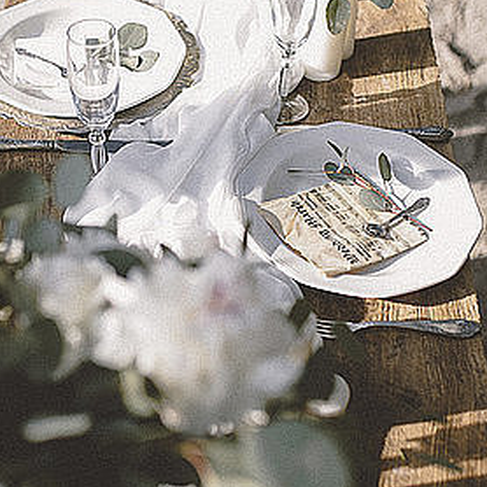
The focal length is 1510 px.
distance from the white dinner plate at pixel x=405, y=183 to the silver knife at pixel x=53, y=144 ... 1.3 ft.
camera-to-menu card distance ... 5.3 ft.
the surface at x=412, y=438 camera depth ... 4.7 ft.
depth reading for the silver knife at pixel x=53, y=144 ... 5.6 ft.
